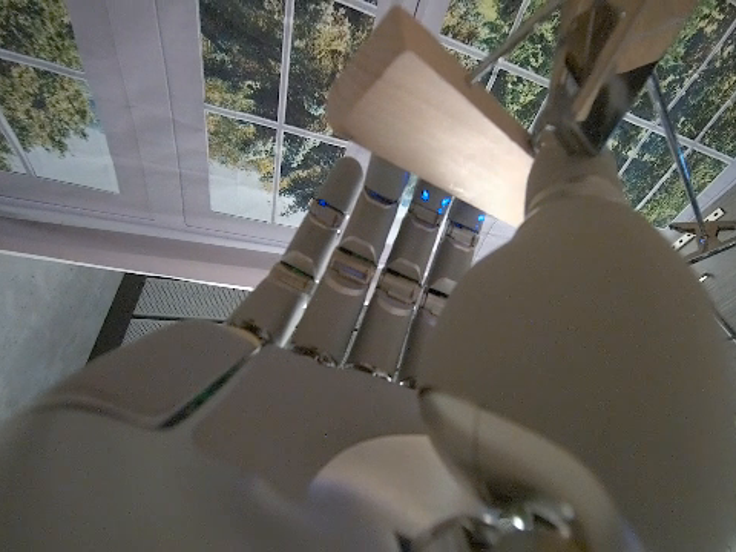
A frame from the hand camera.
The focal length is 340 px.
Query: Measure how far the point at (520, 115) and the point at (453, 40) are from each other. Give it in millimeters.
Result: 189
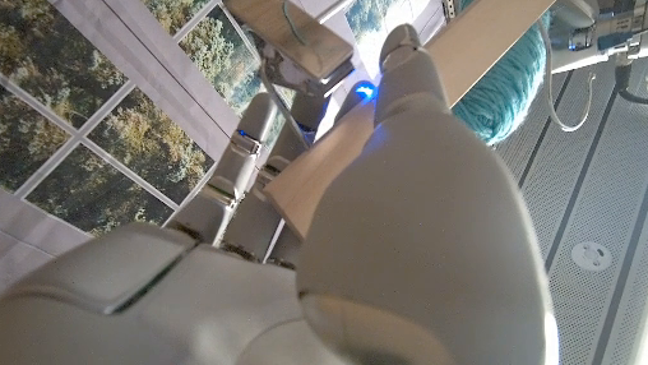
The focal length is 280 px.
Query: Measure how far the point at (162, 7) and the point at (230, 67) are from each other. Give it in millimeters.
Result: 141
